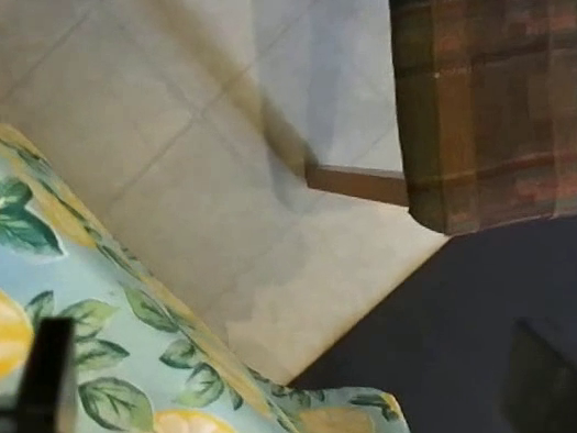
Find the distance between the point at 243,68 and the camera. That's 127.5 cm.
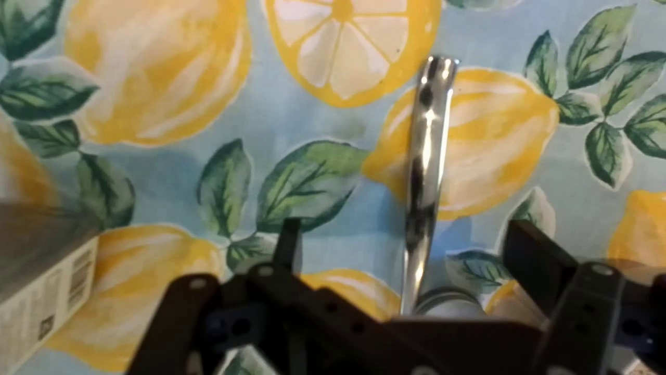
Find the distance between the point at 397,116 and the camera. That's 16.9 cm.
